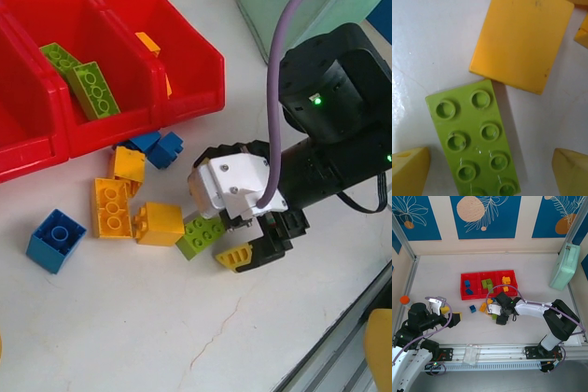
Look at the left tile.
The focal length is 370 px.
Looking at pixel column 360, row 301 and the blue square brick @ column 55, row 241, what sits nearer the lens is the blue square brick @ column 55, row 241.
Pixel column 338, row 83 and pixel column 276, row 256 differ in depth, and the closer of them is pixel column 338, row 83.
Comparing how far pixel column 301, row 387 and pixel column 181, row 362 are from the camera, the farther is pixel column 301, row 387.
